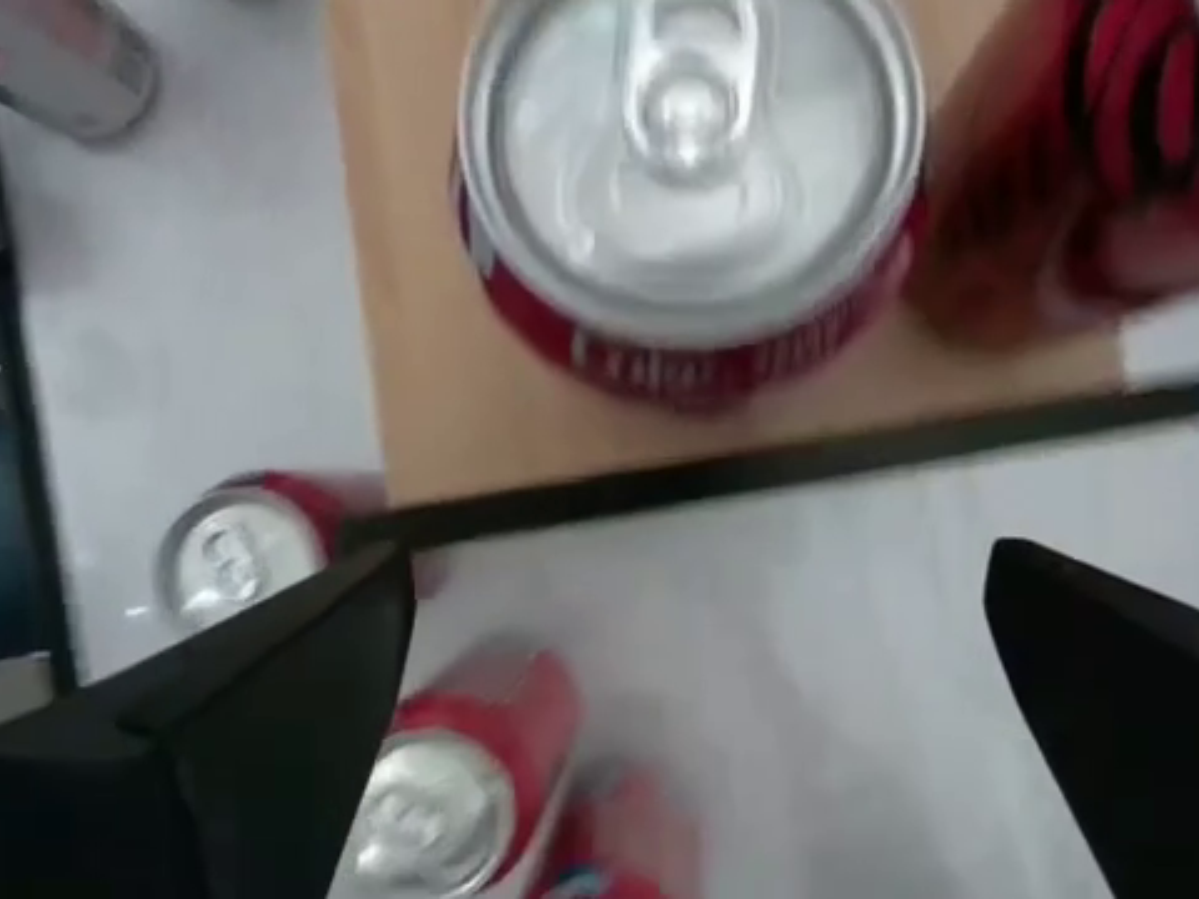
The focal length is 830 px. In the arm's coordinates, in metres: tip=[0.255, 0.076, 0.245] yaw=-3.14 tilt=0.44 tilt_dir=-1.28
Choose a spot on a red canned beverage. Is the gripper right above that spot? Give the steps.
Red canned beverage: pixel (475, 750)
Where the gripper would land: (738, 532)
Offset right in the image ~ -0.075 m
Offset up in the image ~ -0.061 m
Image right, in the arm's axes = (cos(yaw), sin(yaw)) = (cos(-3.14), sin(-3.14)) = (-1.000, -0.002)
Image up, in the arm's axes = (-sin(yaw), cos(yaw)) = (0.002, -1.000)
Move = offset right * image right + offset up * image up = -0.075 * (-1.000, -0.002) + (-0.061) * (0.002, -1.000) = (0.075, 0.061) m
Goal = tip + move = (0.255, 0.076) + (0.075, 0.061) = (0.330, 0.137) m
Length of the move = sqrt(0.075**2 + 0.061**2) = 0.097 m
Lined up (within 0.02 m)? 0.097 >= 0.02, so no
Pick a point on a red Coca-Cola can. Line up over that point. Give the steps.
Red Coca-Cola can: pixel (253, 538)
Where the gripper would land: (738, 532)
Offset right in the image ~ -0.147 m
Offset up in the image ~ 0.000 m
Image right, in the arm's axes = (cos(yaw), sin(yaw)) = (cos(-3.14), sin(-3.14)) = (-1.000, -0.002)
Image up, in the arm's axes = (-sin(yaw), cos(yaw)) = (0.002, -1.000)
Move = offset right * image right + offset up * image up = -0.147 * (-1.000, -0.002) + 0.000 * (0.002, -1.000) = (0.147, 0.000) m
Goal = tip + move = (0.255, 0.076) + (0.147, 0.000) = (0.402, 0.076) m
Length of the move = sqrt(0.147**2 + 0.000**2) = 0.147 m
Already lined up (within 0.02 m)? 0.147 >= 0.02, so no
